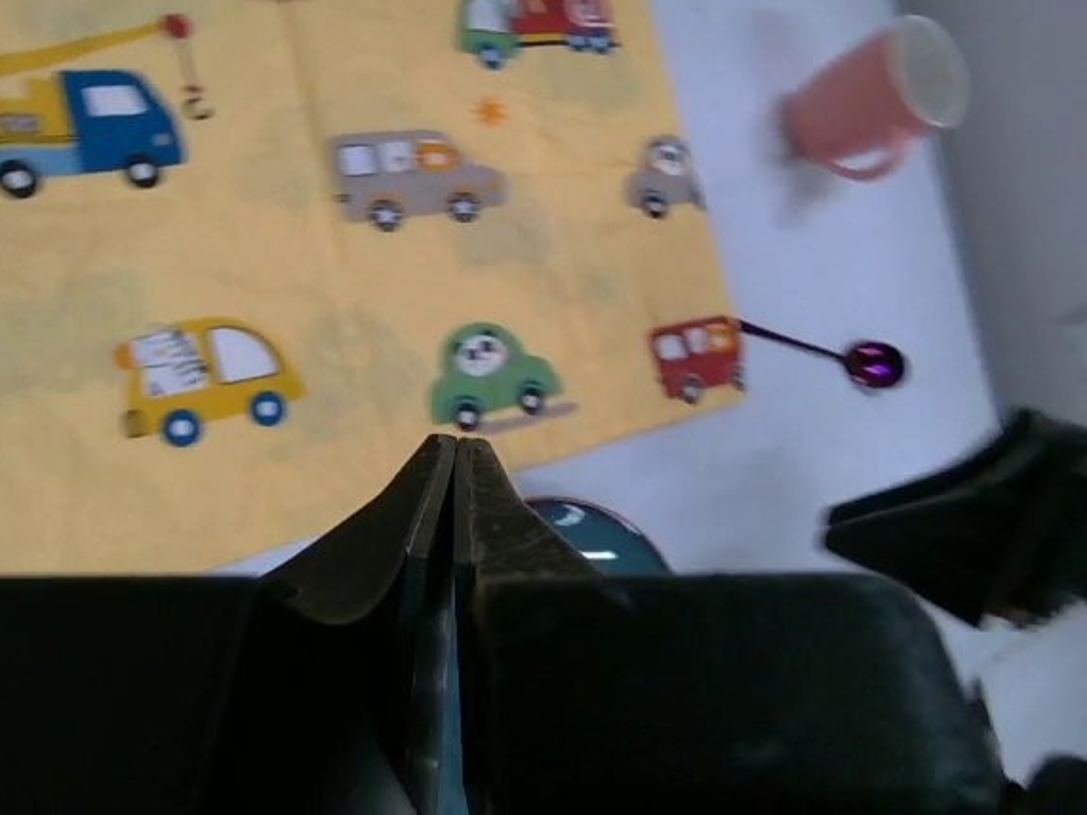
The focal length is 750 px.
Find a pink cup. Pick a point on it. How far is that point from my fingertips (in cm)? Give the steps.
Where the fingertips would meet: pixel (453, 450), depth ≈ 14.9 cm
Pink cup: pixel (899, 90), depth ≈ 50.6 cm
Ahead = object depth - fingertip depth = 50.6 - 14.9 = 35.7 cm
Right of the fingertips ≈ 29.2 cm
Down from the fingertips ≈ -20.7 cm
Distance = sqrt(ahead^2 + right^2 + down^2) = sqrt(35.7^2 + 29.2^2 + (-20.7)^2) = 50.6 cm
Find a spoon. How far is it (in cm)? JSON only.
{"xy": [878, 366], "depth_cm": 59.3}
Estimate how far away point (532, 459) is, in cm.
44.5
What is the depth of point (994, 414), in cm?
69.0
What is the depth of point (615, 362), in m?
0.48
